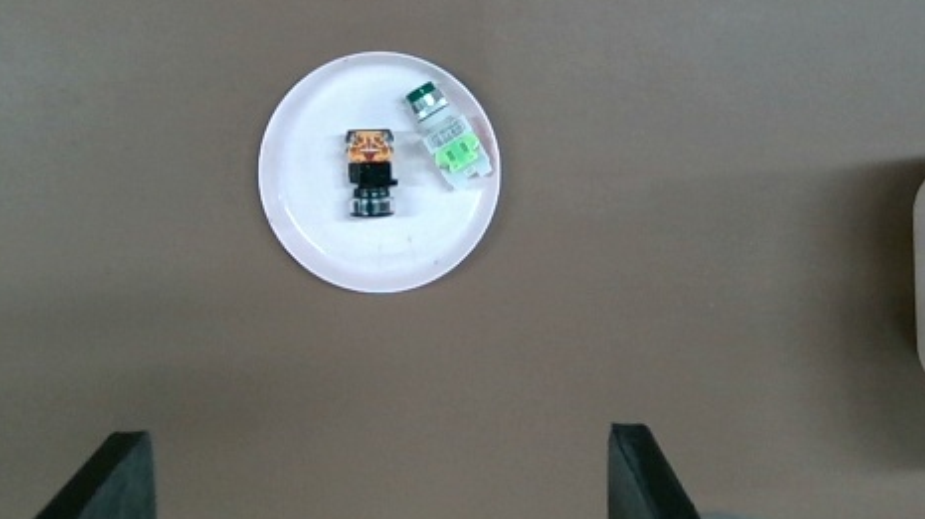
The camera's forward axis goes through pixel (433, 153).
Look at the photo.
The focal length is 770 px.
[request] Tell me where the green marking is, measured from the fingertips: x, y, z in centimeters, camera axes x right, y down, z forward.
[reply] [2.1, -7.4, 41.4]
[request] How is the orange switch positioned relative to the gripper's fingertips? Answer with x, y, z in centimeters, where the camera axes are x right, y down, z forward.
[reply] [-3.8, -5.0, 41.6]
